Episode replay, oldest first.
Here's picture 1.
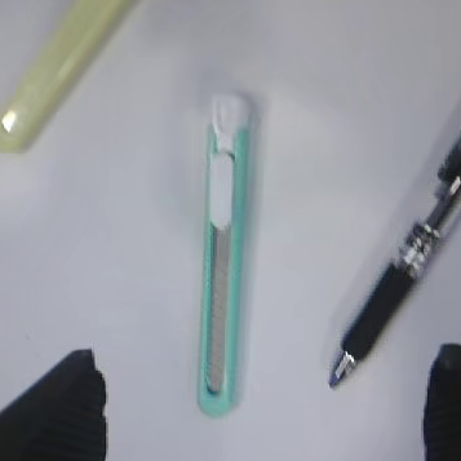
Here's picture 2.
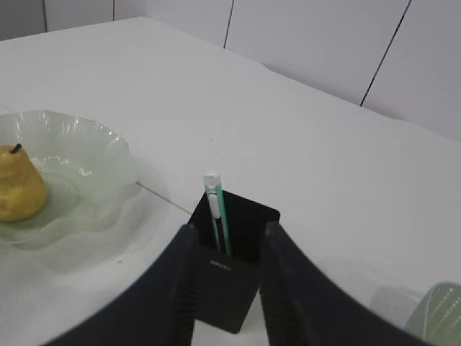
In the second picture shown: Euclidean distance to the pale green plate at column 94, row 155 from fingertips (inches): 15
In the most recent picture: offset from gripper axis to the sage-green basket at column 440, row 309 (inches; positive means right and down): 8, 8
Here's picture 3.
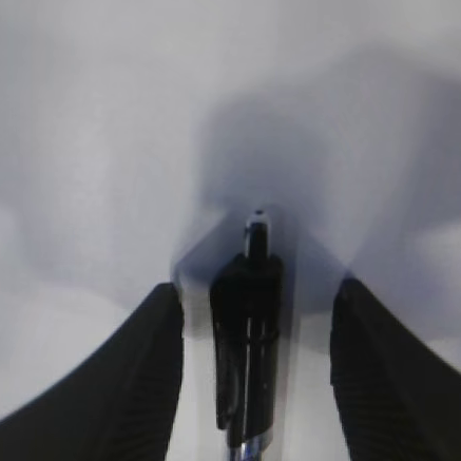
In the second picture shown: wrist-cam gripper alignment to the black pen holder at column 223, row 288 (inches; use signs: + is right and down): 0, 6
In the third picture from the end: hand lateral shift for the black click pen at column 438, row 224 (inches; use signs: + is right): 3
